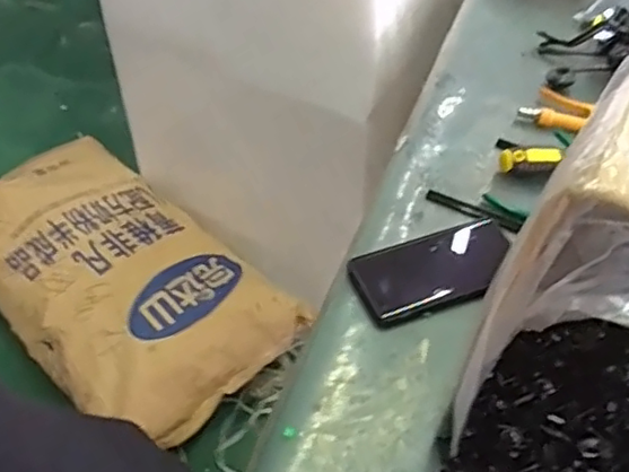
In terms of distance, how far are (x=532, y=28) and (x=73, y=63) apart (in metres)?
1.44

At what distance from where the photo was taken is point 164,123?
1463mm

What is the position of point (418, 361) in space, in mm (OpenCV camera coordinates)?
(89, 108, 578)

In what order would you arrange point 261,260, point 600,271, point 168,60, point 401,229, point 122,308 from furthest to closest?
point 261,260 → point 168,60 → point 122,308 → point 401,229 → point 600,271

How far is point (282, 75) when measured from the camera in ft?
4.38

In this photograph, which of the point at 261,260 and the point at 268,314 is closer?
the point at 268,314

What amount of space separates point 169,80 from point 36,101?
0.75m

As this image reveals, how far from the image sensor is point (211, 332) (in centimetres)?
121.7

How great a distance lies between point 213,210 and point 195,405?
0.51m

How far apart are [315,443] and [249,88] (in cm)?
98.9

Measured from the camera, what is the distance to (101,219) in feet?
4.40

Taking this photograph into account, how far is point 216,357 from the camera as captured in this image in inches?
48.36

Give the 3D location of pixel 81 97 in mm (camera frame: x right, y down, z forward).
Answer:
(-688, -409, 1956)

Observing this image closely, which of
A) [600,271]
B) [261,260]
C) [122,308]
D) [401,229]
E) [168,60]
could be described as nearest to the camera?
[600,271]

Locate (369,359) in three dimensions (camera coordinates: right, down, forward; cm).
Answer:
(4.7, 10.6, 57.6)

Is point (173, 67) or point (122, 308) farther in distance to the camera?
point (173, 67)

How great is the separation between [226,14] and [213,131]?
27.7 centimetres

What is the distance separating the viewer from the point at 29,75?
1.95 m

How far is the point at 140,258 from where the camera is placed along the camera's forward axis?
127.9 cm

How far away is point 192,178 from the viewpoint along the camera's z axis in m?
1.53

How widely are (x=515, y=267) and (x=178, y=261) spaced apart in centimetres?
95.0

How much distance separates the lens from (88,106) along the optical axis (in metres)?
1.95

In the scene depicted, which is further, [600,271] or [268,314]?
[268,314]
